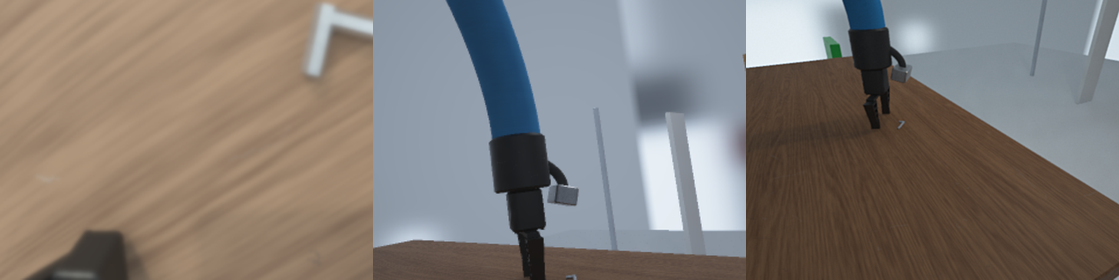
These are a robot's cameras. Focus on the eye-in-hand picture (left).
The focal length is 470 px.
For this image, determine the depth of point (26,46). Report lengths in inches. Close to 3.6 inches.
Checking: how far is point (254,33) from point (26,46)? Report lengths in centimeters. ~4.5 centimeters
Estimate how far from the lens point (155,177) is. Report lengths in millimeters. The camera is 94 millimeters from point (155,177).
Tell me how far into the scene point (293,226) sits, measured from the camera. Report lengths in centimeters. That's 9.3 centimeters.
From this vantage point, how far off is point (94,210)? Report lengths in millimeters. The camera is 97 millimeters from point (94,210).
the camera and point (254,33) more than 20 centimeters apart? no
